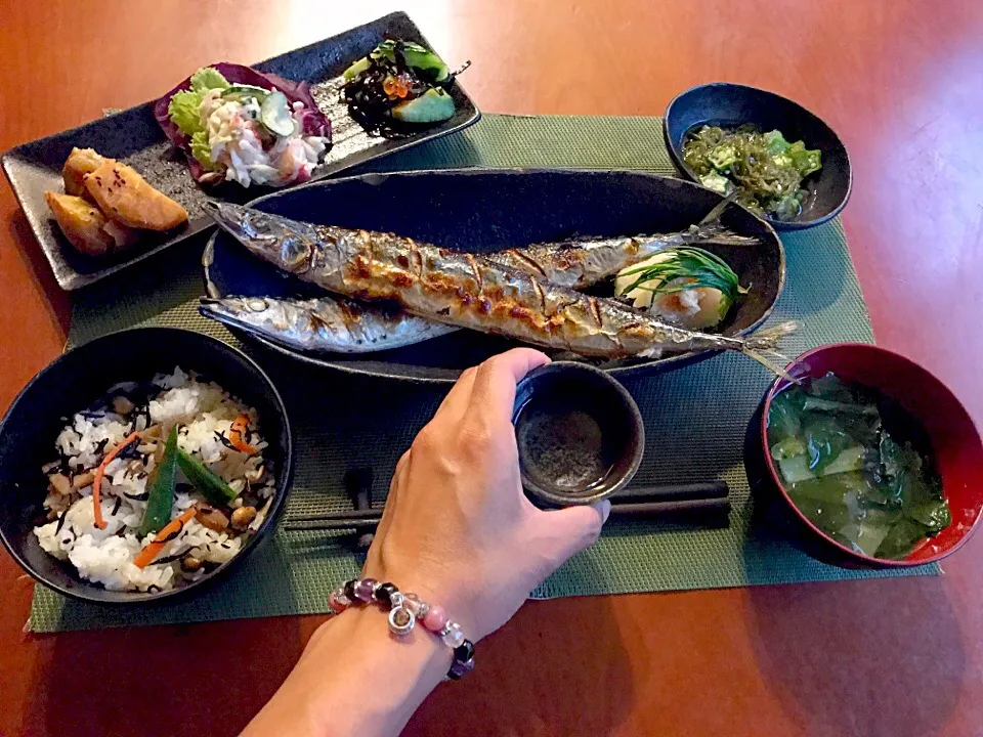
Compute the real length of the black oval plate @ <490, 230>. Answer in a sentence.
My estimate is 301 millimeters.
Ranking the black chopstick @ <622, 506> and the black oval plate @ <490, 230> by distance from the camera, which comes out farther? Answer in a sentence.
I'd go with the black oval plate.
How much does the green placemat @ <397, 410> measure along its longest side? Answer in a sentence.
I'd say 432 millimeters.
